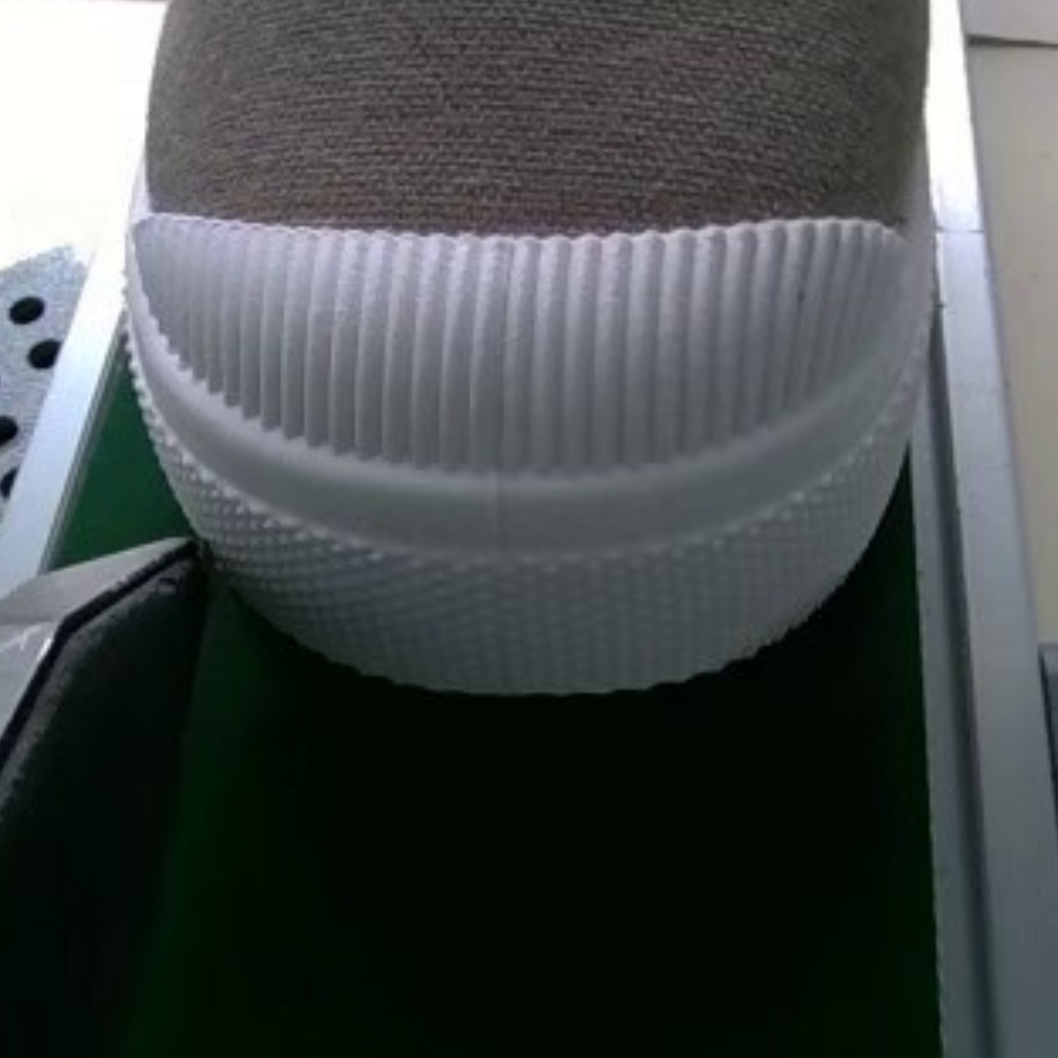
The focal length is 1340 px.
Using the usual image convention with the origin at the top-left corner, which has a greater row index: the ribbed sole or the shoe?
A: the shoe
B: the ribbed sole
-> B
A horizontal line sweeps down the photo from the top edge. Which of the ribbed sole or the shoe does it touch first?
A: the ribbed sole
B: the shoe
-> B
